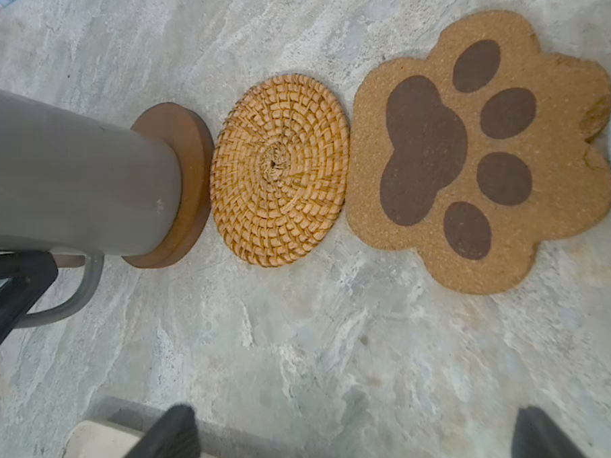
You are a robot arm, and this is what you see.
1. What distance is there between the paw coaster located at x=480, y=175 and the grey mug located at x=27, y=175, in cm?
~21.6 centimetres
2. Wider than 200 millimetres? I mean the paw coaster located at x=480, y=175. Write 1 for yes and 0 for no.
0
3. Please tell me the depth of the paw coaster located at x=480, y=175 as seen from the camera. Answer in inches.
~7.7 inches
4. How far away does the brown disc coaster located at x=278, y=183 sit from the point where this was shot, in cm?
~26.2 centimetres
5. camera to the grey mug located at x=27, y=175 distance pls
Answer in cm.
~22.2 centimetres
